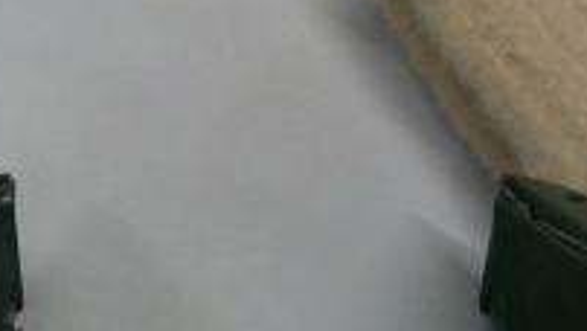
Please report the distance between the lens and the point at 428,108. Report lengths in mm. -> Around 134 mm.
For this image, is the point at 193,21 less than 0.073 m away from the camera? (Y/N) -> N
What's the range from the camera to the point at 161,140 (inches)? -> Around 4.8 in.
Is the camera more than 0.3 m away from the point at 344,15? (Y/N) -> N
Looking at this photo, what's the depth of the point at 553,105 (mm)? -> Looks like 112 mm.
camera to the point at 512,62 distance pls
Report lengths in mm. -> Roughly 115 mm.
